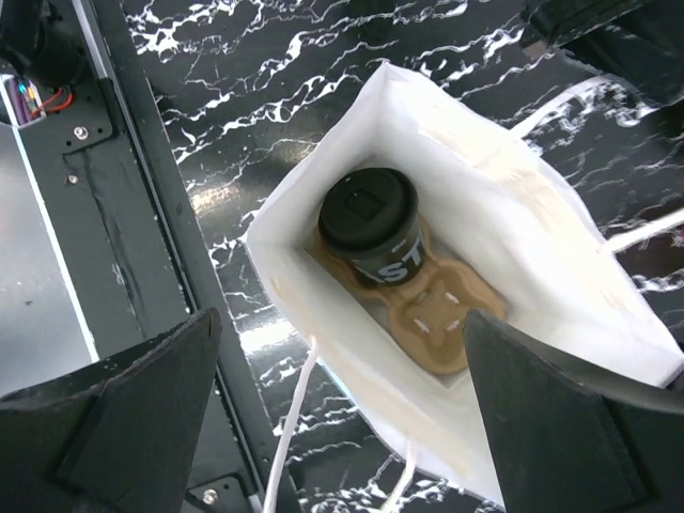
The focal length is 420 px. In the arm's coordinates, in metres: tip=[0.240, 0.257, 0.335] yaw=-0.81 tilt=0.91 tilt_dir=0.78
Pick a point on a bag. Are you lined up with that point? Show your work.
Bag: at (495, 203)
Where the gripper would land if lowered straight down: (352, 292)
Error right in the picture ≈ 0.097 m
Error up in the picture ≈ 0.063 m
Picture right, in the arm's axes = (cos(yaw), sin(yaw)) = (cos(-0.81), sin(-0.81)) = (0.689, -0.724)
Picture up, in the arm's axes = (-sin(yaw), cos(yaw)) = (0.724, 0.689)
Move = error right · picture right + error up · picture up = 0.097 · (0.689, -0.724) + 0.063 · (0.724, 0.689) = (0.112, -0.027) m
Target = tip + move = (0.240, 0.257) + (0.112, -0.027) = (0.352, 0.230) m
Length of the move = √(0.112² + (-0.027)²) = 0.115 m
Lined up (within 0.02 m)? 0.115 ≥ 0.02, so no
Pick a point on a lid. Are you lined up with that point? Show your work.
Lid: at (369, 208)
Where the gripper would land if lowered straight down: (352, 292)
Error right in the picture ≈ 0.016 m
Error up in the picture ≈ 0.070 m
Picture right, in the arm's axes = (cos(yaw), sin(yaw)) = (cos(-0.81), sin(-0.81)) = (0.689, -0.724)
Picture up, in the arm's axes = (-sin(yaw), cos(yaw)) = (0.724, 0.689)
Move = error right · picture right + error up · picture up = 0.016 · (0.689, -0.724) + 0.070 · (0.724, 0.689) = (0.062, 0.037) m
Target = tip + move = (0.240, 0.257) + (0.062, 0.037) = (0.302, 0.294) m
Length of the move = √(0.062² + 0.037²) = 0.072 m
Lined up (within 0.02 m)? 0.072 ≥ 0.02, so no
